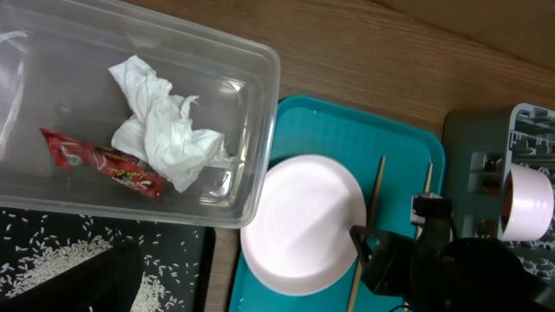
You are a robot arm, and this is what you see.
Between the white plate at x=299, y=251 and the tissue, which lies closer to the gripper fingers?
the tissue
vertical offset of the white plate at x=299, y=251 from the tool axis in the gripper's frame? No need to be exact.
down by 0.22 meters
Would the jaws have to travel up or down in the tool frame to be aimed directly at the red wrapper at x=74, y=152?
down
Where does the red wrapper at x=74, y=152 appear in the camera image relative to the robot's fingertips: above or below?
above
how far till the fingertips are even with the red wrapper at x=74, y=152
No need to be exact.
0.20 meters
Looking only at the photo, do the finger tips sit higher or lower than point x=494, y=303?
higher
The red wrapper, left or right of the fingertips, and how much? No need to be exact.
left by 0.22 meters
